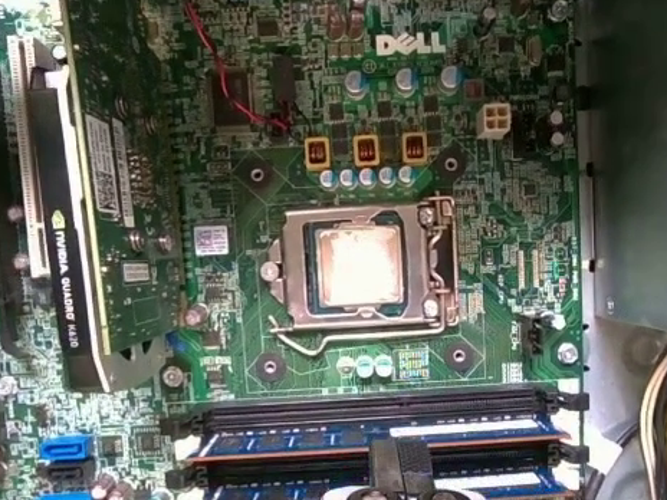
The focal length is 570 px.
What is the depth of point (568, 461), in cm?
21.3
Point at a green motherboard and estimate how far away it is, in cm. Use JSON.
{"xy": [328, 207], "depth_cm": 21.8}
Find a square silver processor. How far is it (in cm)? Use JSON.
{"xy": [360, 257], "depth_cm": 21.8}
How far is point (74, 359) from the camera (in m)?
0.16
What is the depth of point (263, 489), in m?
0.21
